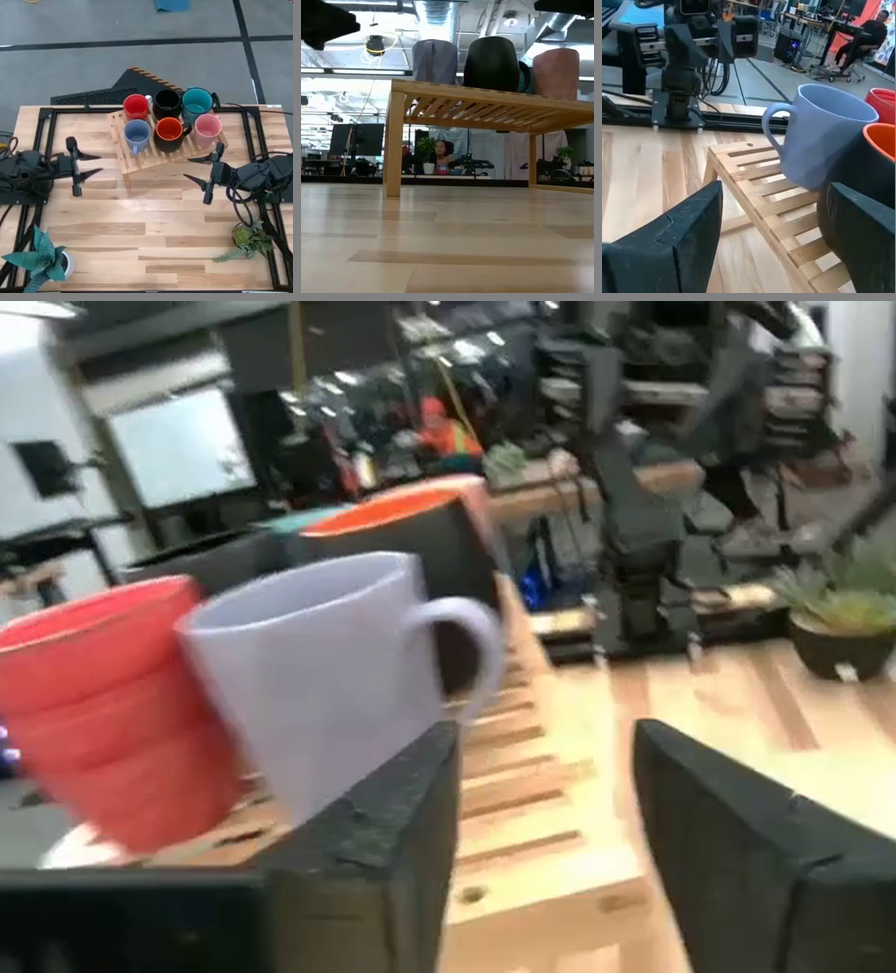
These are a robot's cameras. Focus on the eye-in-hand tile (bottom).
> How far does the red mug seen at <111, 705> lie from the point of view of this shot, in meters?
Close to 0.24 meters.
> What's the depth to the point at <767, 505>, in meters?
It's roughly 3.22 meters from the lens.
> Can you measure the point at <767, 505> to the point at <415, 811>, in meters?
Straight line: 3.69 meters.
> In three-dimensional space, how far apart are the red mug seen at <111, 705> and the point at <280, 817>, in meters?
The distance is about 0.09 meters.
